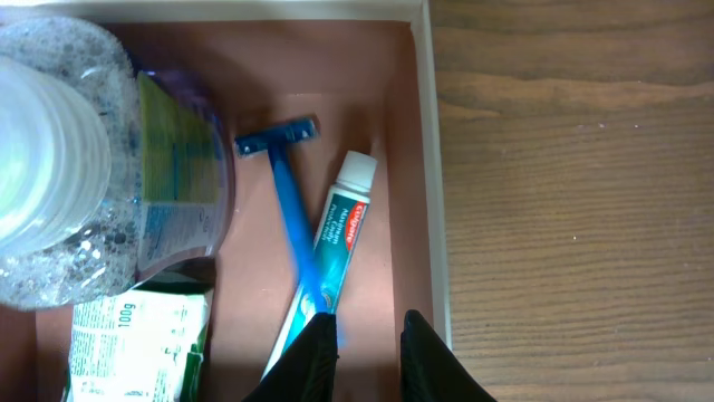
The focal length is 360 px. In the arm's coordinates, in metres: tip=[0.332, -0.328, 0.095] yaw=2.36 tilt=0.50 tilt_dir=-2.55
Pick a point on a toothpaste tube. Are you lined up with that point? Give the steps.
Toothpaste tube: at (343, 233)
Where the gripper would land: (340, 276)
Gap right in the image: about 0.001 m
Gap up in the image: about 0.021 m
Image right, in the arm's axes = (cos(yaw), sin(yaw)) = (cos(2.36), sin(2.36)) = (-0.710, 0.704)
Image up, in the arm's axes = (-sin(yaw), cos(yaw)) = (-0.704, -0.710)
Move = gap right * image right + gap up * image up = 0.001 * (-0.710, 0.704) + 0.021 * (-0.704, -0.710) = (-0.015, -0.014) m
Target = tip + move = (0.332, -0.328) + (-0.015, -0.014) = (0.317, -0.342) m
Length of the move = sqrt((-0.015)^2 + (-0.014)^2) = 0.021 m
Lined up (within 0.02 m)? 0.021 >= 0.02, so no
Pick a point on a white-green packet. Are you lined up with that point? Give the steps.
White-green packet: at (133, 342)
Where the gripper would land: (340, 276)
Gap right in the image: about -0.093 m
Gap up in the image: about -0.027 m
Image right, in the arm's axes = (cos(yaw), sin(yaw)) = (cos(2.36), sin(2.36)) = (-0.710, 0.704)
Image up, in the arm's axes = (-sin(yaw), cos(yaw)) = (-0.704, -0.710)
Move = gap right * image right + gap up * image up = -0.093 * (-0.710, 0.704) + (-0.027) * (-0.704, -0.710) = (0.085, -0.046) m
Target = tip + move = (0.332, -0.328) + (0.085, -0.046) = (0.417, -0.374) m
Length of the move = sqrt(0.085^2 + (-0.046)^2) = 0.097 m
Lined up (within 0.02 m)? 0.097 >= 0.02, so no
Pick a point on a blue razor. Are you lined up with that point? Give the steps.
Blue razor: at (288, 212)
Where the gripper would land: (340, 276)
Gap right in the image: about -0.027 m
Gap up in the image: about 0.031 m
Image right, in the arm's axes = (cos(yaw), sin(yaw)) = (cos(2.36), sin(2.36)) = (-0.710, 0.704)
Image up, in the arm's axes = (-sin(yaw), cos(yaw)) = (-0.704, -0.710)
Move = gap right * image right + gap up * image up = -0.027 * (-0.710, 0.704) + 0.031 * (-0.704, -0.710) = (-0.003, -0.041) m
Target = tip + move = (0.332, -0.328) + (-0.003, -0.041) = (0.329, -0.369) m
Length of the move = sqrt((-0.003)^2 + (-0.041)^2) = 0.041 m
Lined up (within 0.02 m)? 0.041 >= 0.02, so no
